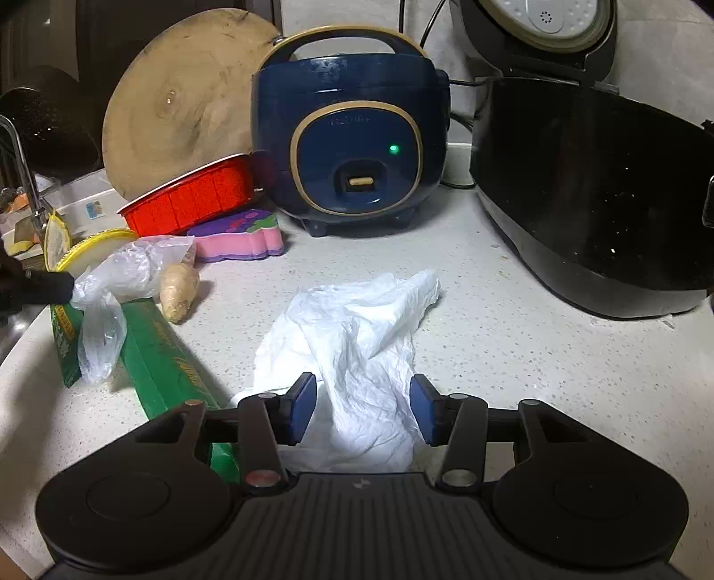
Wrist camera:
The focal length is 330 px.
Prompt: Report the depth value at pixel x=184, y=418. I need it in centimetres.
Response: 7.8 centimetres.

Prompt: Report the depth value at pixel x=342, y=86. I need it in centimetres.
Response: 23.4 centimetres.

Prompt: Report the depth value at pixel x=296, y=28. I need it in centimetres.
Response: 37.0 centimetres.

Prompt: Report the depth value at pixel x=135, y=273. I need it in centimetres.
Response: 25.6 centimetres.

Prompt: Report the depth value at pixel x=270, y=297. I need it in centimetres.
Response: 26.5 centimetres.

